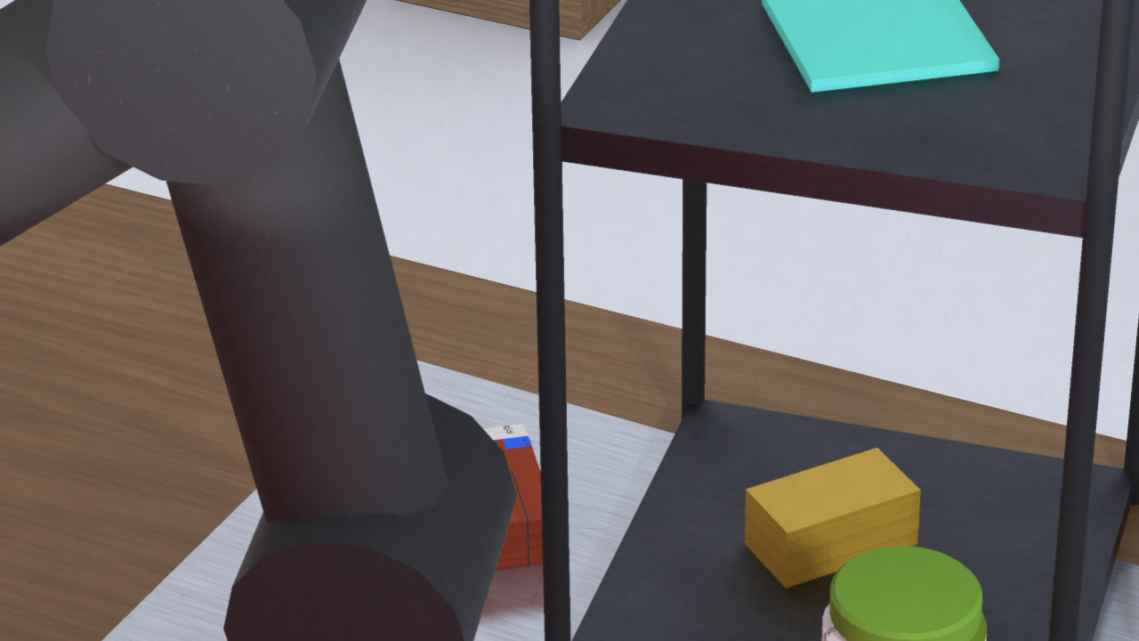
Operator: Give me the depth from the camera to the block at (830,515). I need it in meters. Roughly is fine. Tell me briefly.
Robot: Depth: 1.6 meters.
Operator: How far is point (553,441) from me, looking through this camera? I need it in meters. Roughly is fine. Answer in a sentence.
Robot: Point (553,441) sits about 1.5 meters away.
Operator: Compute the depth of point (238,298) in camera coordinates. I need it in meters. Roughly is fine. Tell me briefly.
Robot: Approximately 1.3 meters.
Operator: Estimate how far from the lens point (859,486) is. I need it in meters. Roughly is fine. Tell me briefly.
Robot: Depth: 1.6 meters.
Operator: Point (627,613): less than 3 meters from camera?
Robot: yep
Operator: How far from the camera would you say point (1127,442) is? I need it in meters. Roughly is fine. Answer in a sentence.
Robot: Point (1127,442) sits about 1.7 meters away.
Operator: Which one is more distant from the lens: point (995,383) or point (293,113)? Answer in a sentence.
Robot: That would be point (995,383).
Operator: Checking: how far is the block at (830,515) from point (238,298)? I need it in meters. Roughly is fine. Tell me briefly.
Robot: Straight line: 0.4 meters.
